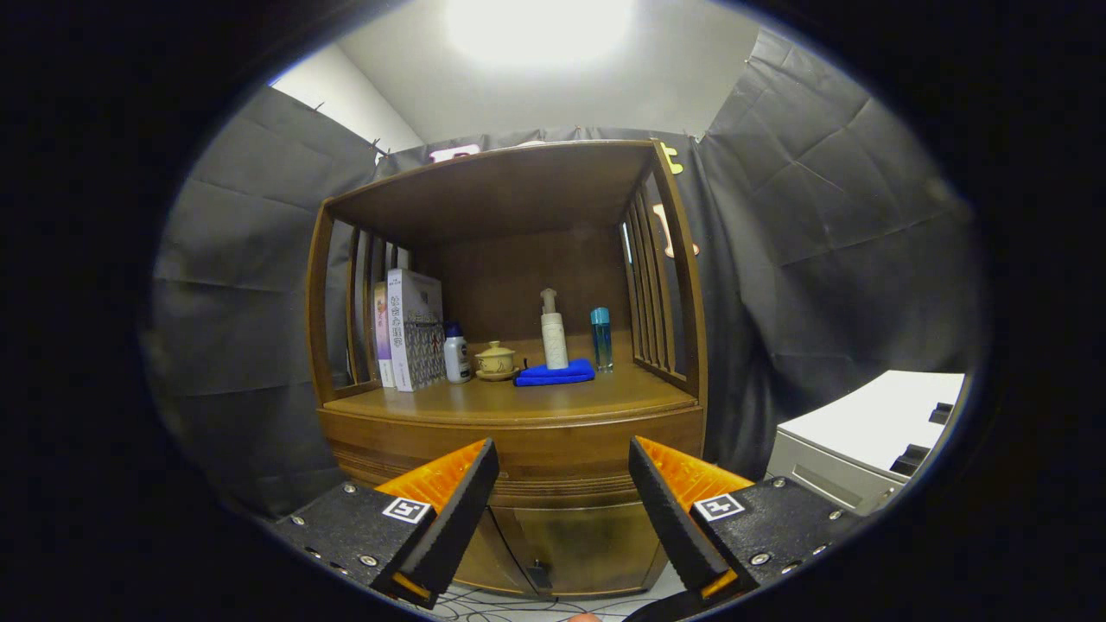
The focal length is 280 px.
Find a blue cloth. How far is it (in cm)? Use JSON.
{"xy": [536, 377], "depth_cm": 48.0}
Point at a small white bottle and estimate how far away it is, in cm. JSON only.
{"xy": [550, 318], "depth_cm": 57.0}
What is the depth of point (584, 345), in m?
0.649
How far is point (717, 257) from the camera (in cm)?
110.0
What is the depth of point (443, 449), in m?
0.289
